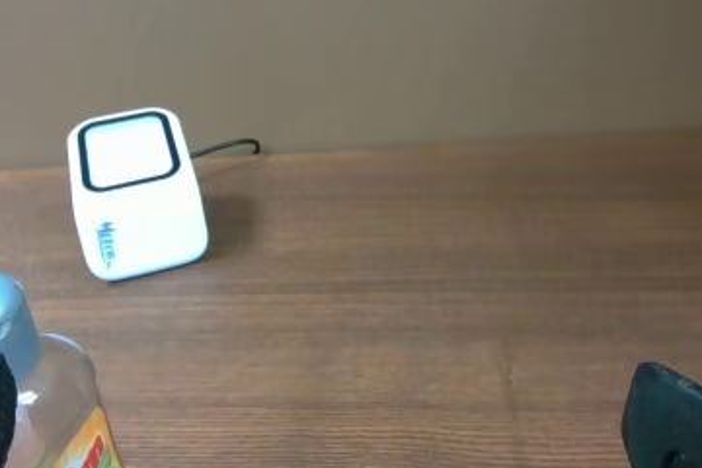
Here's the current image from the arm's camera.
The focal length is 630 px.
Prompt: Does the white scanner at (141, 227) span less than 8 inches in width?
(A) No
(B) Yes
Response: (B)

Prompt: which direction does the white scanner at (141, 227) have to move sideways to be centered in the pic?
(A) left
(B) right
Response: (B)

